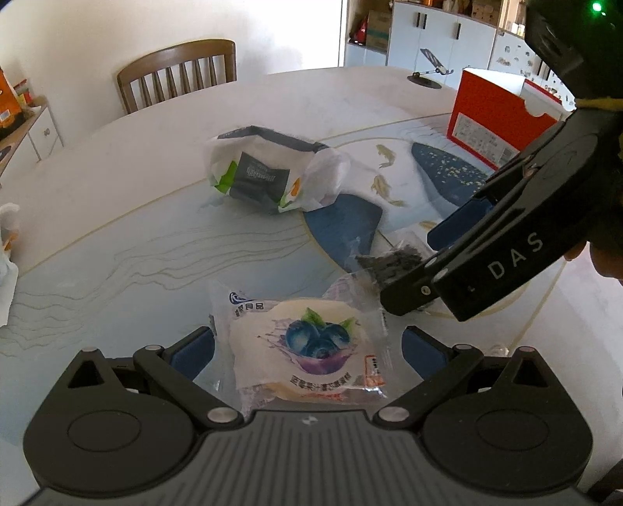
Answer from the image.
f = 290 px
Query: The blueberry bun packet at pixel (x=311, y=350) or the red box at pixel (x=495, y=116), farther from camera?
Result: The red box
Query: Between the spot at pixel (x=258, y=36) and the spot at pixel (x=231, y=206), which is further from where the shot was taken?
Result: The spot at pixel (x=258, y=36)
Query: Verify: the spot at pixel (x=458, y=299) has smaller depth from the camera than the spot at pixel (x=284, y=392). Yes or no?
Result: Yes
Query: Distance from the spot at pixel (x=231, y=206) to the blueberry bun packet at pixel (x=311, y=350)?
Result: 166 mm
